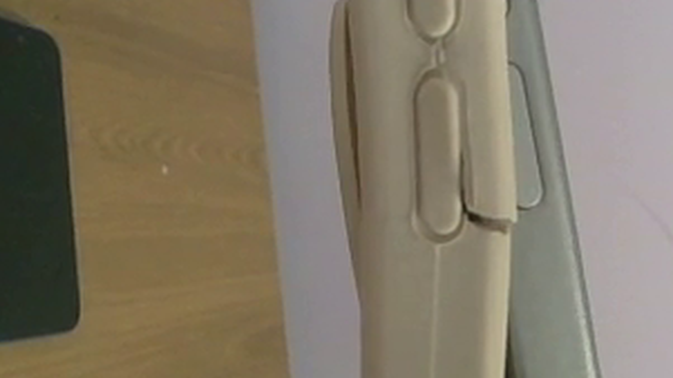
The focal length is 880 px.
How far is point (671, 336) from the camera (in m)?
0.69
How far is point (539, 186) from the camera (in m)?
0.08
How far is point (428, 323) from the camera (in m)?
0.07
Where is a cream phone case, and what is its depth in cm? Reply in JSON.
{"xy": [432, 200], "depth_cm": 6.5}
